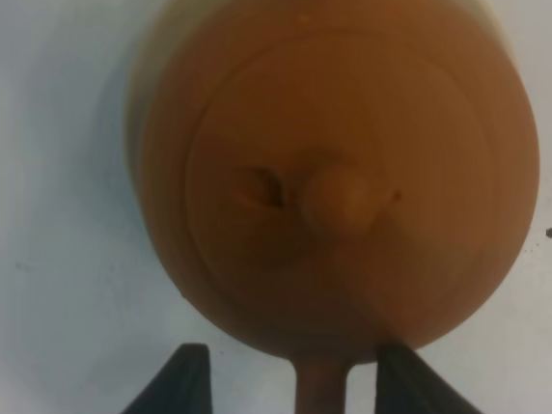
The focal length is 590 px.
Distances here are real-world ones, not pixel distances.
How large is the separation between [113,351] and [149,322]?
0.054 feet

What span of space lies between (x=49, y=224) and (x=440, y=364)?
132mm

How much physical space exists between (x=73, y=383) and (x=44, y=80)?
0.328 ft

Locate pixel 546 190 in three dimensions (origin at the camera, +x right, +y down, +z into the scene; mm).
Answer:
(79, -5, 172)

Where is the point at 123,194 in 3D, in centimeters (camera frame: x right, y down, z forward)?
(-4.6, -0.4, 17.8)

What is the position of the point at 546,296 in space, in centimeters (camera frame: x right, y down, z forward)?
(8.4, 2.8, 18.4)

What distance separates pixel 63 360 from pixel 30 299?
0.92 inches

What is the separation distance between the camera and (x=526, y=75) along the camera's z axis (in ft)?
0.522

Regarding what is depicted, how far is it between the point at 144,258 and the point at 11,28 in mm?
76

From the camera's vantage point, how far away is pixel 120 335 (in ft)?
0.632

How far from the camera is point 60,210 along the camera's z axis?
181 mm

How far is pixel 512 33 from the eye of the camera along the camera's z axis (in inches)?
6.13

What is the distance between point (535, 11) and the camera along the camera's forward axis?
154 mm

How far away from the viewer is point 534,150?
0.539 feet

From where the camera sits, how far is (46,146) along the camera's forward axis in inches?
6.89

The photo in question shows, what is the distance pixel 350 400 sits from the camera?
0.649 ft

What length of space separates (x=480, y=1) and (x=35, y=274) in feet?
0.503

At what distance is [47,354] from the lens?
196 millimetres
